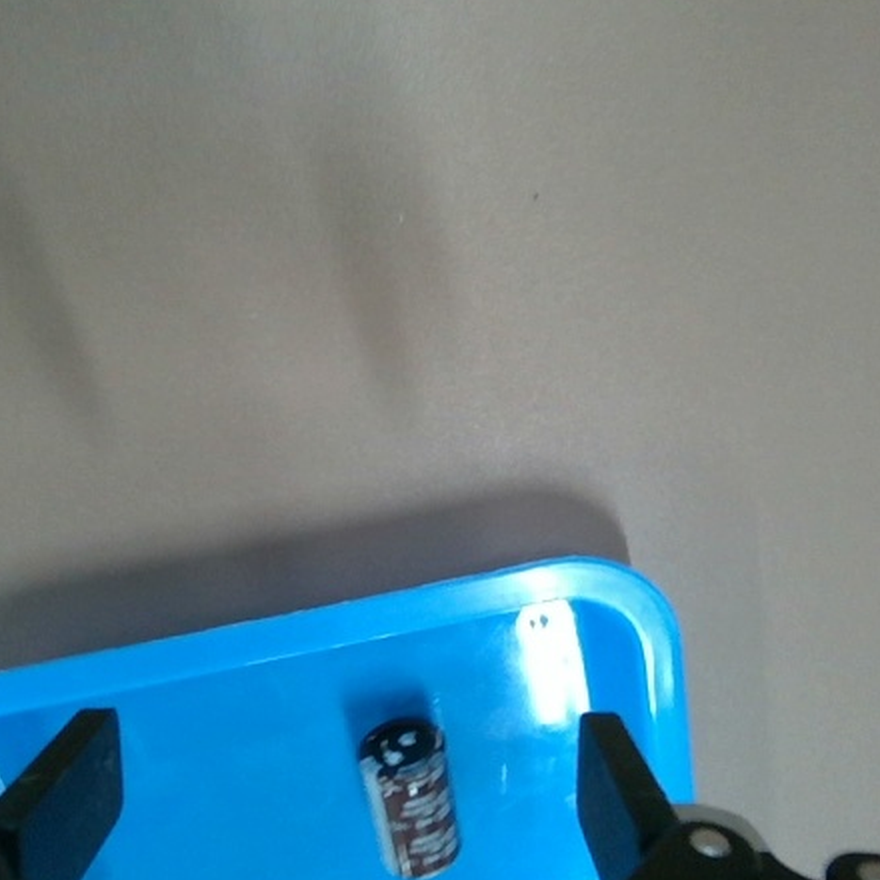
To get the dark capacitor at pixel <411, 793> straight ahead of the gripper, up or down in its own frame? It's down.
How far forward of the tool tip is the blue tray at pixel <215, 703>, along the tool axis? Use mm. Roughly 105 mm ahead of the tips.
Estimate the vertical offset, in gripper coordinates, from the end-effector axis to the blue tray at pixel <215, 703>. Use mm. It's 32 mm down in the gripper's frame.
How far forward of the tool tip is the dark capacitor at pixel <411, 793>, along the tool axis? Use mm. Roughly 84 mm ahead of the tips.
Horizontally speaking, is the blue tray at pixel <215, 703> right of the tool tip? no
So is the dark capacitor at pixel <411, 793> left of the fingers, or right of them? The dark capacitor at pixel <411, 793>? right.
